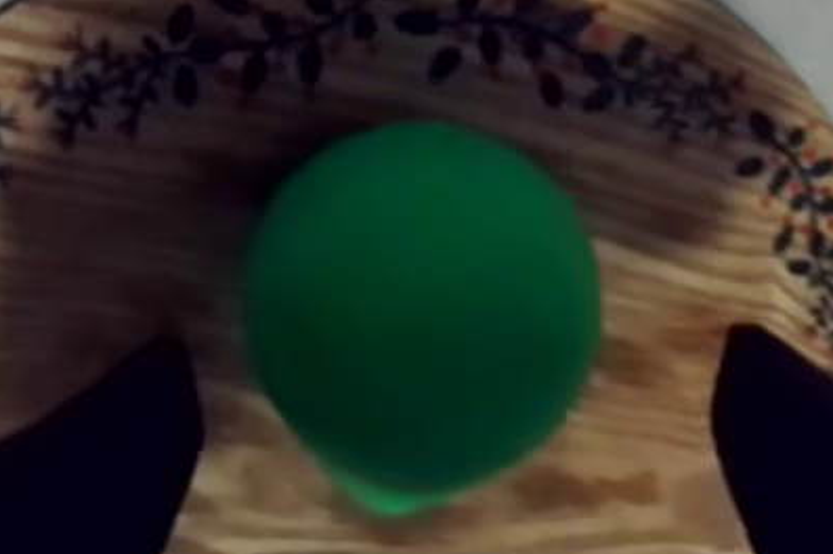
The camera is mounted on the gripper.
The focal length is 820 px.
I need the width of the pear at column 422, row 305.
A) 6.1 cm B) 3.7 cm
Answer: A
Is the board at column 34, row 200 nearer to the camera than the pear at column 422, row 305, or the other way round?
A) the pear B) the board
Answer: A
